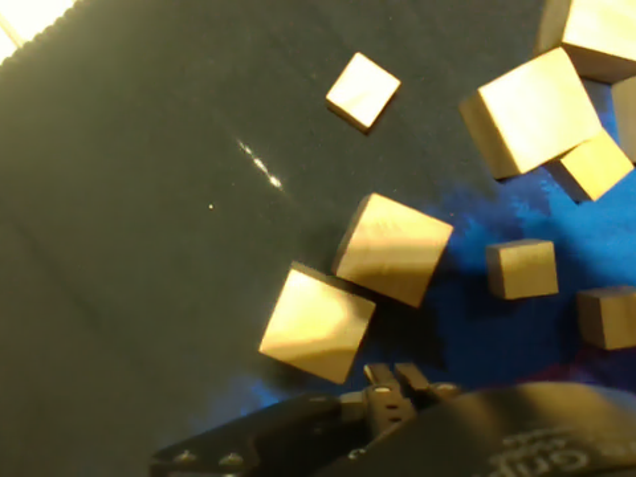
how far is the spot at pixel (220, 155) from the spot at pixel (406, 184) in real life

Approx. 115 mm.

How long would a straight line from the spot at pixel (506, 62) to the spot at pixel (460, 347) be?

Approx. 175 mm.

Please tell me the depth of the spot at pixel (460, 347) as seen from the camera.

Approx. 375 mm.

What is the depth value of the spot at pixel (375, 104)?

Approx. 337 mm.

